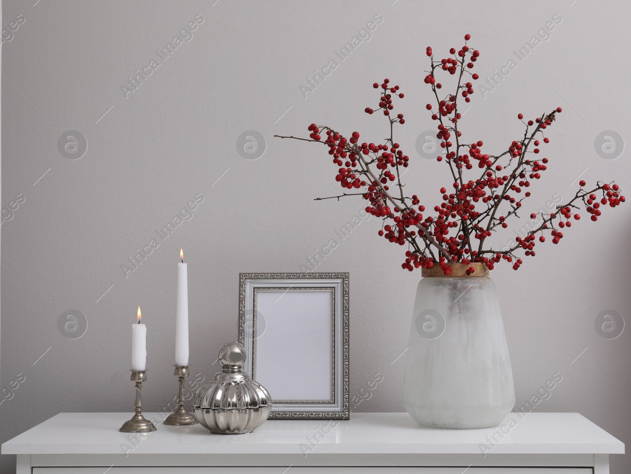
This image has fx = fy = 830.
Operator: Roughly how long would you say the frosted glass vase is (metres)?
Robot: 0.27 m
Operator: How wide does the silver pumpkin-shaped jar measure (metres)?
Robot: 0.12 m
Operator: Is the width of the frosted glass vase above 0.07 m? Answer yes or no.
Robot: yes
